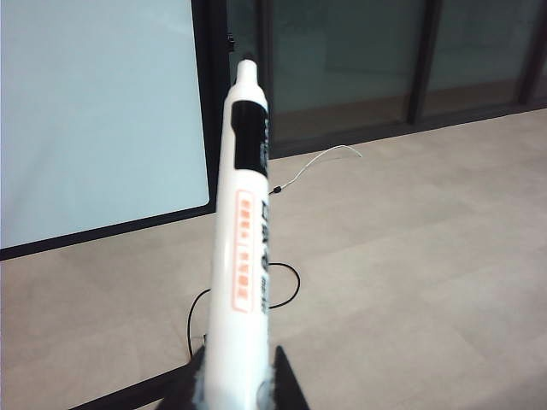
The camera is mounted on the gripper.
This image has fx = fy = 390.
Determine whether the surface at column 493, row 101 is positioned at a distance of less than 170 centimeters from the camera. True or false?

False

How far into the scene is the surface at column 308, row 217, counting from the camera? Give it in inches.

Roughly 72 inches

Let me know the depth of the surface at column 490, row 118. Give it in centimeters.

Roughly 304 centimeters

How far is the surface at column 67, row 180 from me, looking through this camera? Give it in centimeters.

Roughly 48 centimeters

